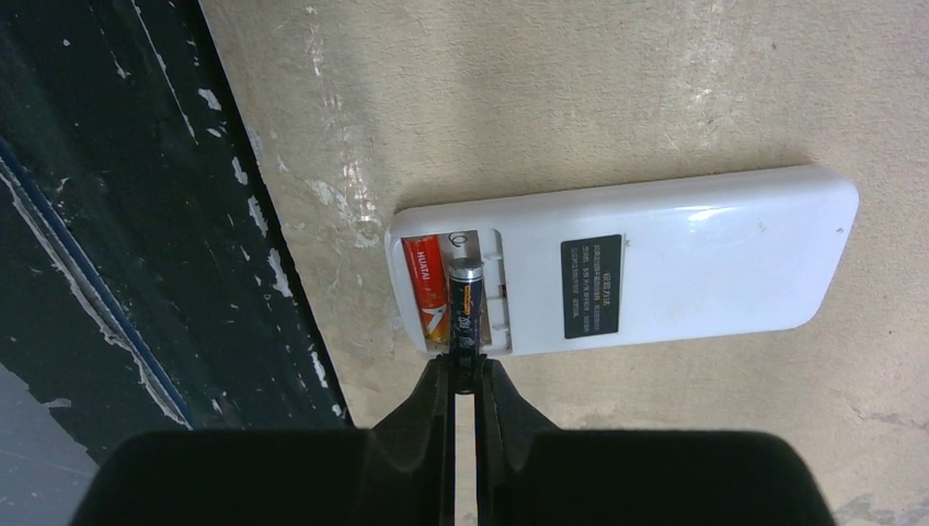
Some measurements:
How far to go forward till I'm level with the dark battery located at (466, 267)? 0.4 in.
how far in front of the tool tip is the reddish-orange battery located at (421, 247), along the approach 0.6 in.
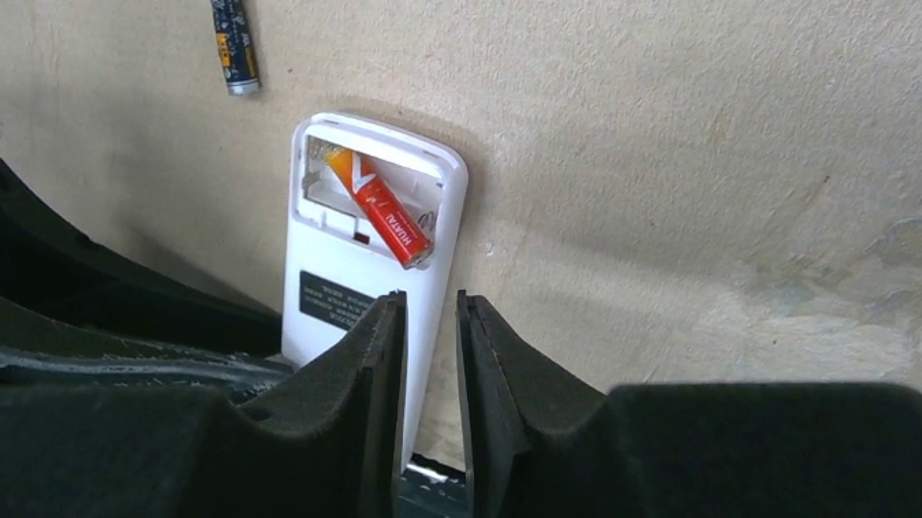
How far to go forward till I'm level with the reddish-orange battery located at (410, 245)? 0.9 in.
how far in front of the tool tip is the thin dark grey-black cylindrical battery located at (234, 33), along the approach 3.1 in.
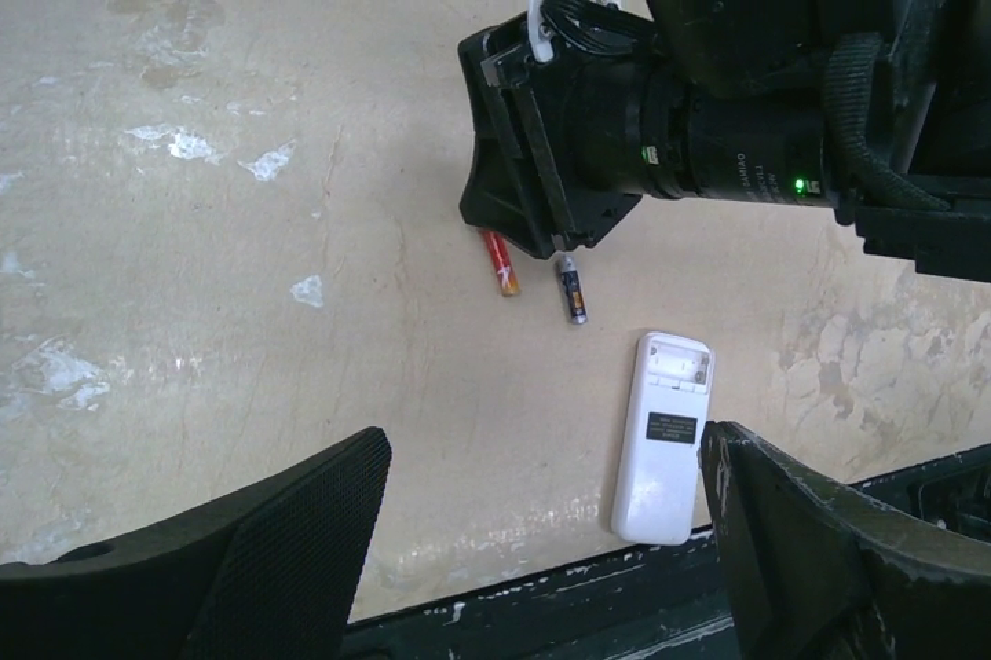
How far to go forward till I'm level with the dark label located at (670, 426)? 5.0 in.
how far in front of the tool tip is the reddish-orange battery, along the approach 7.2 in.
